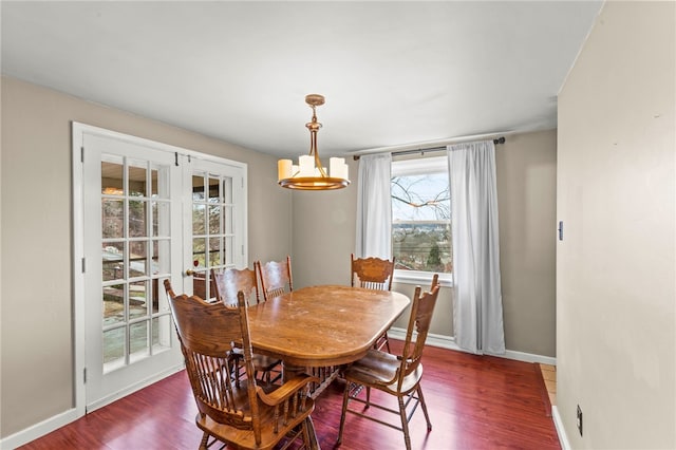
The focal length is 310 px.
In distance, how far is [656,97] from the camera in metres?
0.92

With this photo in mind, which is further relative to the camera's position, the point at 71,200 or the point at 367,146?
the point at 367,146

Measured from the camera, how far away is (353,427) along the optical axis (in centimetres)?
212

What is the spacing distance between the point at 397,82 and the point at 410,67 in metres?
0.21

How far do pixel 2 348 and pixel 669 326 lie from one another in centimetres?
319

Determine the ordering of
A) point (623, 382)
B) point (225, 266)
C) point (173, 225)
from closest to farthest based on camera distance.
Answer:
point (623, 382), point (173, 225), point (225, 266)

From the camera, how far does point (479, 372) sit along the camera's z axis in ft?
9.55

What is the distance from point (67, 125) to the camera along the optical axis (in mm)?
2201

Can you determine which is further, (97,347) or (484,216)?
(484,216)

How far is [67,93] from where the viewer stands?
2.18 meters

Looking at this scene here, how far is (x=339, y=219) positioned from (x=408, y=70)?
2.49 meters

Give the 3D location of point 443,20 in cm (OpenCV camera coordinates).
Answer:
(48, -94, 142)

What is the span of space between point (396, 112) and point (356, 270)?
1639 mm

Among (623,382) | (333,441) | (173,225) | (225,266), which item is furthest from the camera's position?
(225,266)

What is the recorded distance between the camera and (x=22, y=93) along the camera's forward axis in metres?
1.99

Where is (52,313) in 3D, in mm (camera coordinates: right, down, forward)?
(-1968, 607, 2137)

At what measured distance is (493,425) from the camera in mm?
2154

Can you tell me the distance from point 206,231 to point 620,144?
323cm

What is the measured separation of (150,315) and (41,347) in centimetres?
74

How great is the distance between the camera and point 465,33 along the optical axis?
4.99 ft

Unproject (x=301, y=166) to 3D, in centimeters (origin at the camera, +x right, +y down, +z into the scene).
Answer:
(-24, -38, 202)

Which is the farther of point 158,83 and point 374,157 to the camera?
point 374,157

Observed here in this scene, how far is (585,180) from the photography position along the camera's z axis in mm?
1568
